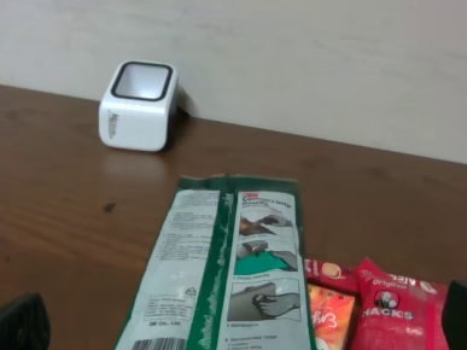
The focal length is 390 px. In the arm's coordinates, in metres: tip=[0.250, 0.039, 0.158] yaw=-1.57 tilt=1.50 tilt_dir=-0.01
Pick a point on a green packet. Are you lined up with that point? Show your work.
Green packet: pixel (215, 340)
Where the gripper would land if lowered vertically: below the picture
Gap right in the picture: about -0.003 m
Gap up in the picture: about 0.106 m
Picture right, in the arm's axes = (cos(yaw), sin(yaw)) = (cos(-1.57), sin(-1.57)) = (0.001, -1.000)
Picture up, in the arm's axes = (-sin(yaw), cos(yaw)) = (1.000, 0.001)
Move = gap right * picture right + gap up * picture up = -0.003 * (0.001, -1.000) + 0.106 * (1.000, 0.001) = (0.106, 0.003) m
New position = tip + move = (0.250, 0.039) + (0.106, 0.003) = (0.356, 0.042) m
Length of the move = sqrt(0.106^2 + 0.003^2) = 0.106 m
Lined up (within 0.02 m)? 0.106 >= 0.02, so no
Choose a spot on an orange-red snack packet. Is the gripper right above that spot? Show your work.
Orange-red snack packet: pixel (331, 302)
Where the gripper would land if lowered vertically: below the picture
Gap right in the picture: about 0.080 m
Gap up in the picture: about 0.142 m
Picture right, in the arm's axes = (cos(yaw), sin(yaw)) = (cos(-1.57), sin(-1.57)) = (0.001, -1.000)
Picture up, in the arm's axes = (-sin(yaw), cos(yaw)) = (1.000, 0.001)
Move = gap right * picture right + gap up * picture up = 0.080 * (0.001, -1.000) + 0.142 * (1.000, 0.001) = (0.142, -0.080) m
New position = tip + move = (0.250, 0.039) + (0.142, -0.080) = (0.392, -0.041) m
Length of the move = sqrt(0.142^2 + (-0.080)^2) = 0.163 m
Lined up (within 0.02 m)? 0.163 >= 0.02, so no
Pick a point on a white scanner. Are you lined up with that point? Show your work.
White scanner: pixel (138, 106)
Where the gripper would land if lowered vertically: below the picture
Gap right in the picture: about -0.120 m
Gap up in the picture: about 0.410 m
Picture right, in the arm's axes = (cos(yaw), sin(yaw)) = (cos(-1.57), sin(-1.57)) = (0.001, -1.000)
Picture up, in the arm's axes = (-sin(yaw), cos(yaw)) = (1.000, 0.001)
Move = gap right * picture right + gap up * picture up = -0.120 * (0.001, -1.000) + 0.410 * (1.000, 0.001) = (0.410, 0.120) m
New position = tip + move = (0.250, 0.039) + (0.410, 0.120) = (0.660, 0.159) m
Length of the move = sqrt(0.410^2 + 0.120^2) = 0.427 m
Lined up (within 0.02 m)? 0.427 >= 0.02, so no
